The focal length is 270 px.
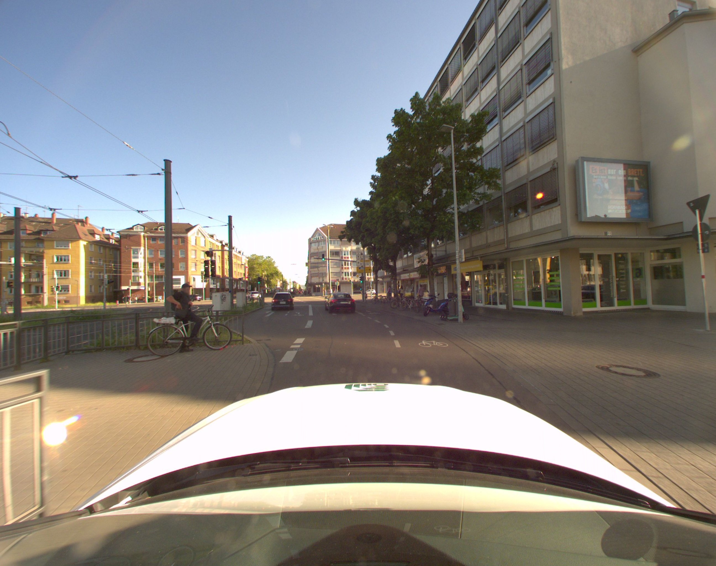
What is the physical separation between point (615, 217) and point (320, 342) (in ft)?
45.4

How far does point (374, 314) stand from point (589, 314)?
1077 centimetres

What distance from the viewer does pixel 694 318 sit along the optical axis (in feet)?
32.2

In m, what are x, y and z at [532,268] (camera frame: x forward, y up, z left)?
(15.87, 0.77, -10.04)

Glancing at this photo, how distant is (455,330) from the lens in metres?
9.36

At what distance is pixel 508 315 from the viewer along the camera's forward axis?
13050mm

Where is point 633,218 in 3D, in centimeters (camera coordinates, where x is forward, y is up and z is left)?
(1211, 281, -1223)

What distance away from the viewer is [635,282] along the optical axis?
13392 millimetres

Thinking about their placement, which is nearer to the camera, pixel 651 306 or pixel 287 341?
pixel 287 341

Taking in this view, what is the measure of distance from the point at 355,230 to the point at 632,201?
54.8 feet

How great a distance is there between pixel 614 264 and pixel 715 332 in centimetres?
761

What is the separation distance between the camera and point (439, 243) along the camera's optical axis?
24475 mm

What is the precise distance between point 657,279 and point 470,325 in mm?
10051

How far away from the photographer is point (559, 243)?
1100 centimetres

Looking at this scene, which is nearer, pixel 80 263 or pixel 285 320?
pixel 285 320

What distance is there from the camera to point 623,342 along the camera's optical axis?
677cm

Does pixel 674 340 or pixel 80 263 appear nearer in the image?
pixel 674 340

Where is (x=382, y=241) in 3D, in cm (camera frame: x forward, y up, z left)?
(1539, 227, -111)

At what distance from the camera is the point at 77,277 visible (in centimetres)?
6018

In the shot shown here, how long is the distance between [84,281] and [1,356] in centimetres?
7737

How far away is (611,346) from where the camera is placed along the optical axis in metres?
6.42

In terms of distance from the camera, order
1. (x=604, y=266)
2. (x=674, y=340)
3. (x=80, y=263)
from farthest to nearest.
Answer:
1. (x=80, y=263)
2. (x=604, y=266)
3. (x=674, y=340)

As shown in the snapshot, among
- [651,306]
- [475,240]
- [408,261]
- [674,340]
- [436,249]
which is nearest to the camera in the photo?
[674,340]
